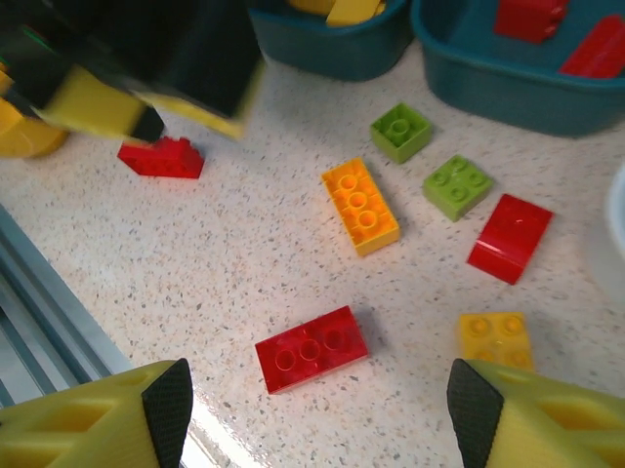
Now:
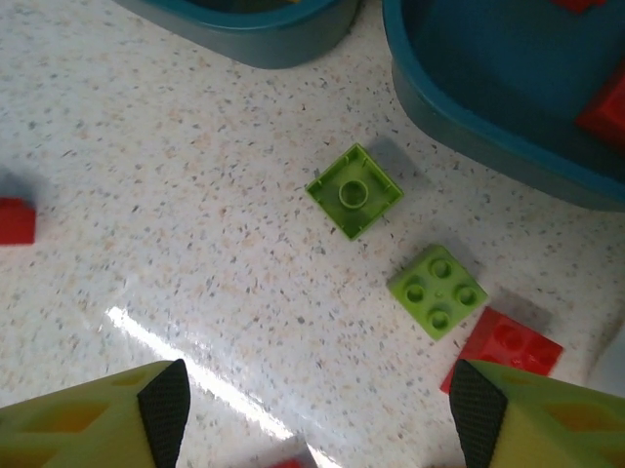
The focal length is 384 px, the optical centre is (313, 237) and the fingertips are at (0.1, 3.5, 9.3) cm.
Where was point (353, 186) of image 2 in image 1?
[399, 124]
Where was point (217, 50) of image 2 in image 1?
[323, 71]
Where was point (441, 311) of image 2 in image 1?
[459, 191]
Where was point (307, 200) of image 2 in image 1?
[371, 147]
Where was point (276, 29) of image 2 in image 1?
[358, 35]
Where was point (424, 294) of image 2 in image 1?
[446, 181]
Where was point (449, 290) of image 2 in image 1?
[464, 178]
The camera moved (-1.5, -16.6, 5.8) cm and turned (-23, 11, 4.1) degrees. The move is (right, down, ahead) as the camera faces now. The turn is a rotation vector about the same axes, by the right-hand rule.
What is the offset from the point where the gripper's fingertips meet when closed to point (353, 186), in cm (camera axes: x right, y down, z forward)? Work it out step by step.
Same point in image 1: (399, 124)
Lens distortion: small
Without the rotation = (399, 124) rotated by (23, -11, -4.1) degrees = (318, -77)
Disparity in y = -77 - 186 = -263 px
Pixels from centre = -77 - 237 = -314 px
Depth = (focal length * move down - pixels from centre * move ahead) / disparity = (384 * (-16.6) - (-314) * 5.8) / (-263) = (-6374.4 - (-1821.2)) / (-263) = -4553.2 / (-263) = 17.3 cm
Right of the camera = (x - centre x) * depth / focal length = (353 - 313) * 17.3 / 384 = 1.8 cm
Down from the camera = (y - centre y) * depth / focal length = (186 - 237) * 17.3 / 384 = -2.3 cm
Offset = (right, down, depth) - fingertips = (1.8, -2.3, 17.3) - (0.1, 3.5, 9.3) = (1.7, -5.8, 8.0) cm
Would the fingertips close on that exact spot? no
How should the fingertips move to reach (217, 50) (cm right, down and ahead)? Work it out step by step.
Same point in image 1: (323, 71)
Lens distortion: small
Without the rotation = (323, 71) rotated by (23, -11, -4.1) degrees = (215, -170)
Disparity in y = -170 - 50 = -220 px
Pixels from centre = -170 - 237 = -407 px
Depth = (focal length * move down - pixels from centre * move ahead) / disparity = (384 * (-16.6) - (-407) * 5.8) / (-220) = (-6374.4 - (-2360.6)) / (-220) = -4013.8 / (-220) = 18.2 cm
Right of the camera = (x - centre x) * depth / focal length = (217 - 313) * 18.2 / 384 = -4.5 cm
Down from the camera = (y - centre y) * depth / focal length = (50 - 237) * 18.2 / 384 = -8.9 cm
Offset = (right, down, depth) - fingertips = (-4.5, -8.9, 18.2) - (0.1, 3.5, 9.3) = (-4.6, -12.4, 8.9) cm
Would the fingertips close on that exact spot? no
